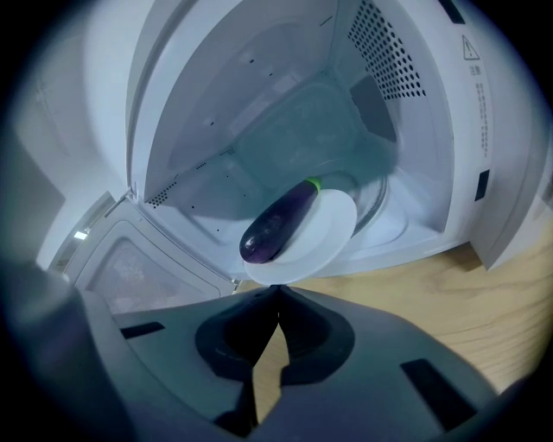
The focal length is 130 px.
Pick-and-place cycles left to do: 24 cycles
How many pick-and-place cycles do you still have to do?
24 cycles
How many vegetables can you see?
One
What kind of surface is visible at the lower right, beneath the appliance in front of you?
Light wood surface
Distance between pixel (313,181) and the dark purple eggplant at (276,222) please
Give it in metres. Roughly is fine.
The distance is about 0.08 m.
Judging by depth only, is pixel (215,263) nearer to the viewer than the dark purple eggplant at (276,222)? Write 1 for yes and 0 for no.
0
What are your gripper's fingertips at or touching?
The edge of a white plate
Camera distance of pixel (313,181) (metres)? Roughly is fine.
That's 0.17 m.
